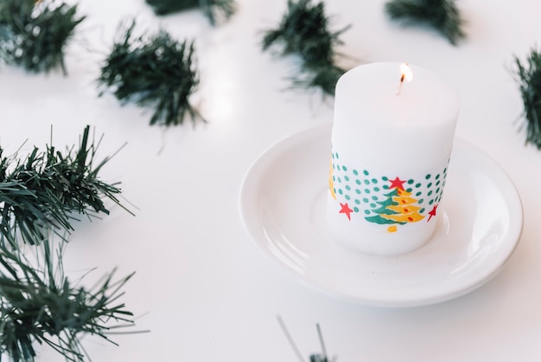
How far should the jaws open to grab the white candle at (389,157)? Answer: 2.2 inches
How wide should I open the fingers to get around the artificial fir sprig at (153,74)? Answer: 2.2 inches
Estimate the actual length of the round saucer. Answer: 5.8 inches
